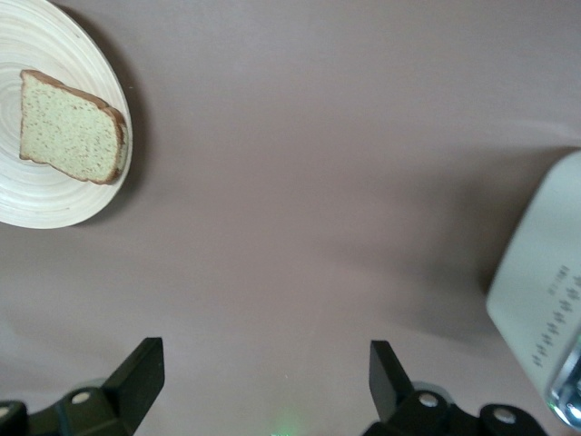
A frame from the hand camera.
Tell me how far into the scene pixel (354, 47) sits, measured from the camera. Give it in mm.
Approx. 403mm.

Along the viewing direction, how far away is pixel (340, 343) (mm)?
Approx. 548mm.

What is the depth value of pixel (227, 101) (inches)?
Approx. 17.4in.

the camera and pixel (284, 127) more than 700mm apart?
No.

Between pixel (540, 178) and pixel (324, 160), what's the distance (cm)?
Approx. 26.4cm.

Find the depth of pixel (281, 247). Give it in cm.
Approx. 50.3cm.

